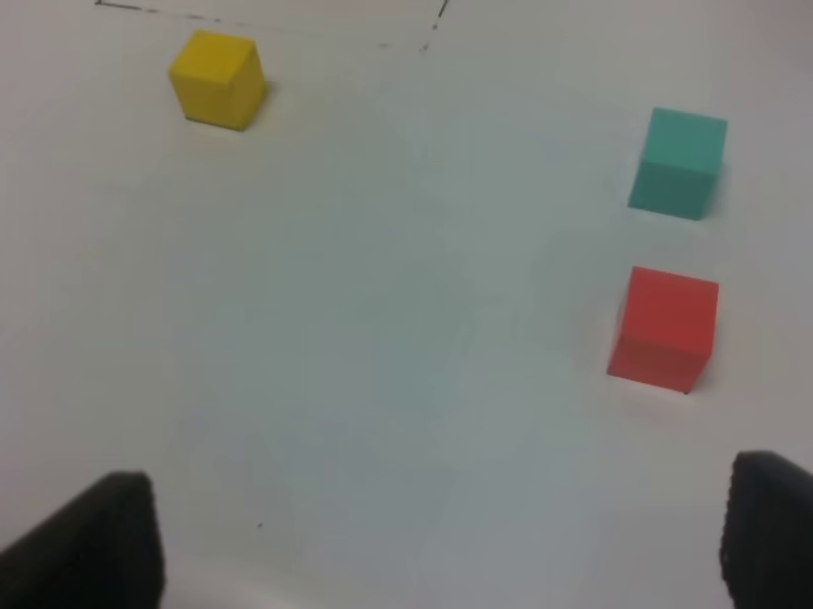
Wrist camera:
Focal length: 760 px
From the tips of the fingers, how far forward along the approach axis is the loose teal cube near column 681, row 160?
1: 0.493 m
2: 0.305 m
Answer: 2: 0.305 m
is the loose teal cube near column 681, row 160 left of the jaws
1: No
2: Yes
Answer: 1: No
